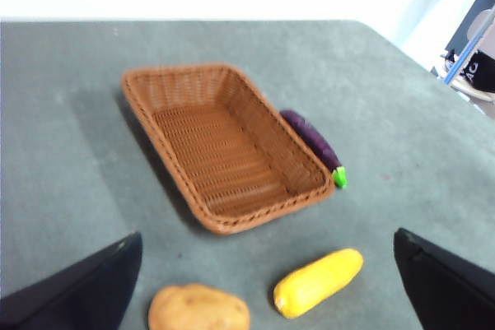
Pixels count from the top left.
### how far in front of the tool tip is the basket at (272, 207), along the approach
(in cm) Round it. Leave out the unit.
27

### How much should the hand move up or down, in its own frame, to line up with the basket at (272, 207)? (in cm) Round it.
down 12

